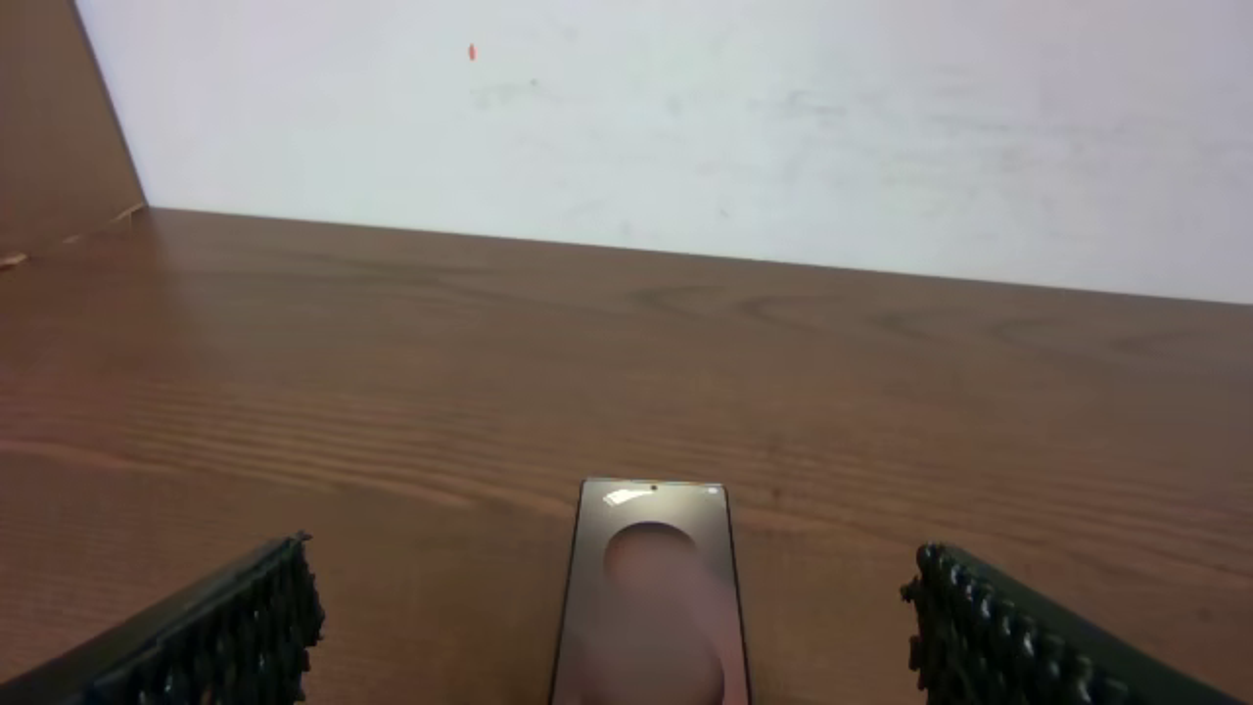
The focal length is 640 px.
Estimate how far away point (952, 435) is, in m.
0.40
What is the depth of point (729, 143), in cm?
56.0
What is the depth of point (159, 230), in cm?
58.6
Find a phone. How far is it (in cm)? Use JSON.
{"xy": [650, 637], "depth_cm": 26.8}
